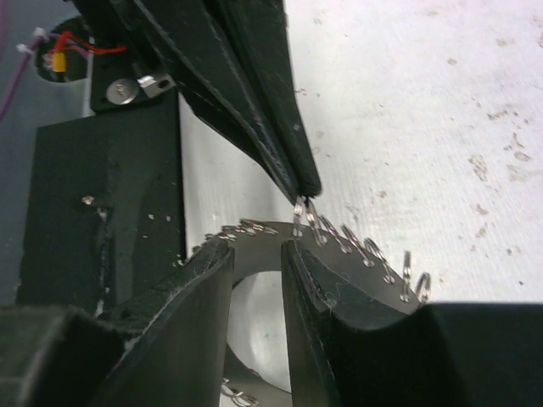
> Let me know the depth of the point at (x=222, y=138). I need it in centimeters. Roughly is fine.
~31 cm
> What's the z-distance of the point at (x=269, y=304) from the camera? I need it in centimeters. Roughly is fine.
~26 cm
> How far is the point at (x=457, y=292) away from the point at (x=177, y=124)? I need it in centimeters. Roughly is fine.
~26 cm
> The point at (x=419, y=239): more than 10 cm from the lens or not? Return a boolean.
true
